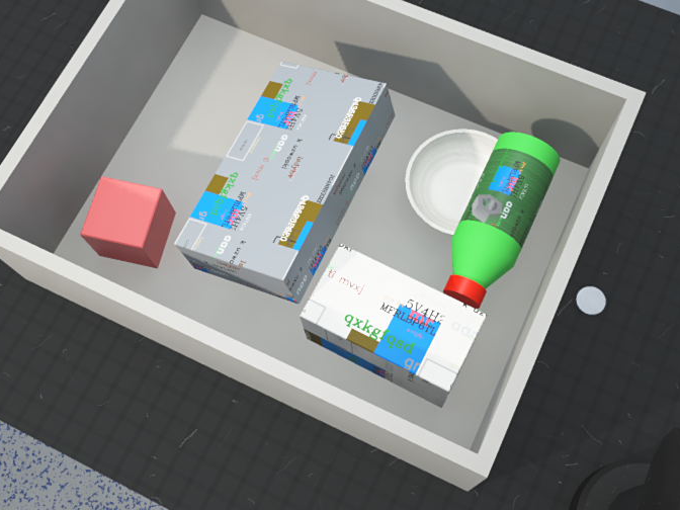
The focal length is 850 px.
Would you say the bottle at column 502, row 240 sits under 100 cm away from the camera? Write 1 for yes and 0 for no.
=> 1
If I'm looking through this camera, how far away is the coin at column 590, row 301 (cm)?
=> Around 68.6 cm.
So how far away from us is the nut at column 487, row 208 in this picture (cm)?
=> Around 61.4 cm.
Depth to the cube at column 129, row 222, please. Report lengths in cm.
=> Around 66.8 cm.
How far is the surface at column 439, row 469 from me, looking through this camera (cm)?
=> Around 59.8 cm.
The surface at column 352, row 204 — depth (cm)?
=> Around 72.1 cm.
Compute the depth of the surface at column 119, row 143 in camera coordinates. Report lengths in cm.
=> Around 74.7 cm.
